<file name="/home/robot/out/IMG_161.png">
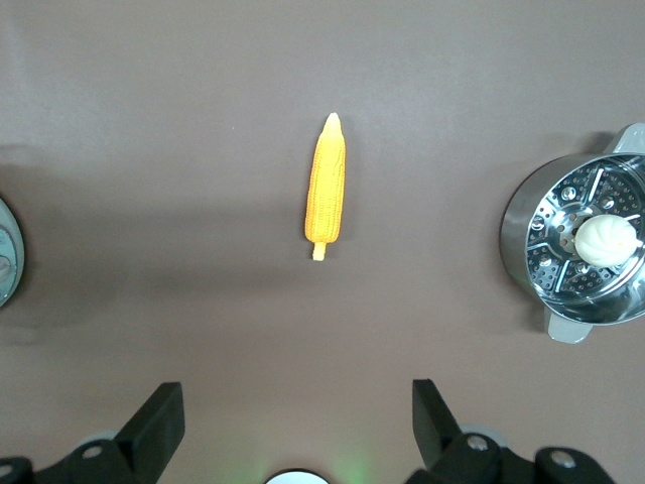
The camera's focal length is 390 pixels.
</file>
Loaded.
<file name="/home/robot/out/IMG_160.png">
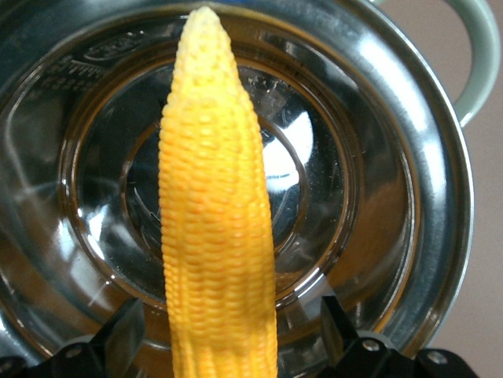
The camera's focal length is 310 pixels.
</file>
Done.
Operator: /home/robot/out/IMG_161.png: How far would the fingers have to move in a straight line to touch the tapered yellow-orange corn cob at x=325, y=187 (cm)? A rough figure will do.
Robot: 40
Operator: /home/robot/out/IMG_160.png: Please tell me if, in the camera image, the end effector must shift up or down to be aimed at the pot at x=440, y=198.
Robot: up
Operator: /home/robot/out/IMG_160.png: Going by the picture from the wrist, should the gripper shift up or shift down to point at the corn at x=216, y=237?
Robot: up
